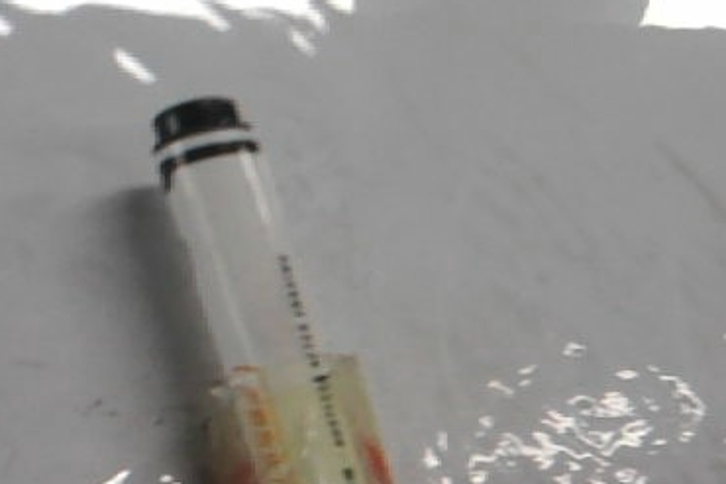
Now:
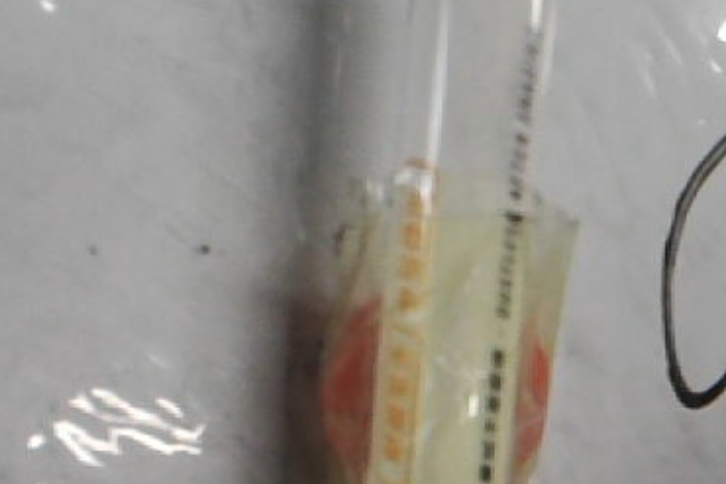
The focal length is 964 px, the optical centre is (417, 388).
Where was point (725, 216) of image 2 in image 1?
[658, 227]
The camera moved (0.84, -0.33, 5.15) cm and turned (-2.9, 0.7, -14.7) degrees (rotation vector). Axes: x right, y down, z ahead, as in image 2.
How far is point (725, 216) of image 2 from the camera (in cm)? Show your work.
Match in image 1: (658, 227)
Lens distortion: small
Without the rotation = (658, 227) rotated by (2.9, -0.7, 14.7) degrees = (687, 243)
Disparity in x = 687 - 725 = -38 px
Pixels from centre = 687 - 417 = 270 px
Depth = (focal length * move right - pixels from centre * move ahead) / disparity = (964 * 0.84 - 270 * 5.15) / (-38) = (809.76 - 1390.5) / (-38) = -580.74 / (-38) = 15.3 cm
